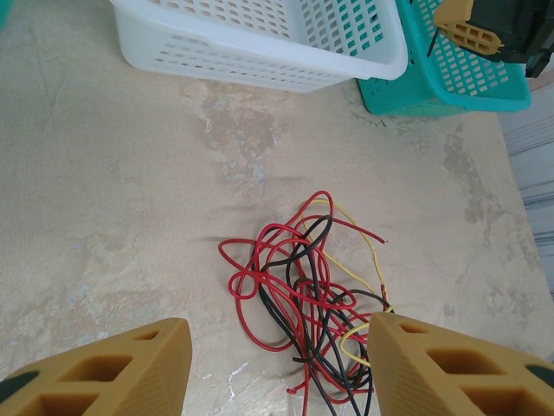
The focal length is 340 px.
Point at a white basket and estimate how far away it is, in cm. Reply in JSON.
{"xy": [289, 45], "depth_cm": 22.7}
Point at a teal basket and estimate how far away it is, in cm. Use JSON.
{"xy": [454, 81], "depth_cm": 51.9}
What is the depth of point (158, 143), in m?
0.272
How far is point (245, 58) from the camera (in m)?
0.254
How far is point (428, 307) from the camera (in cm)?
40.6
